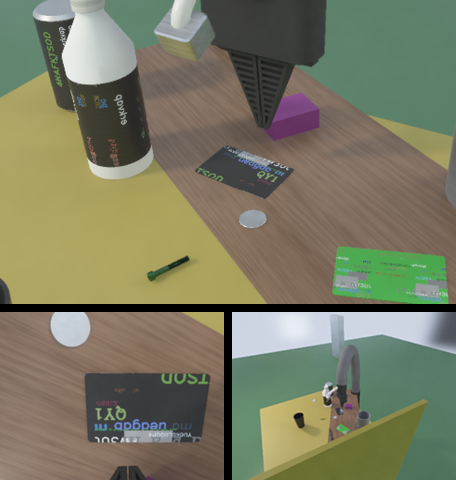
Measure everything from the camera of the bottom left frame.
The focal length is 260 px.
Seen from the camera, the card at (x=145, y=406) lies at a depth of 18.7 centimeters.
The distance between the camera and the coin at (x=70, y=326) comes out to 16.7 centimeters.
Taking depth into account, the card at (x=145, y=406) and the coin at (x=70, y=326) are 7.4 centimeters apart.
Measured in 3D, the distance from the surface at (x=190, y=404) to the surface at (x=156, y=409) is 2.5 centimeters.
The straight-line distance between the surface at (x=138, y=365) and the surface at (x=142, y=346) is 1.3 centimeters.
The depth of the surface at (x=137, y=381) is 18.0 centimeters.
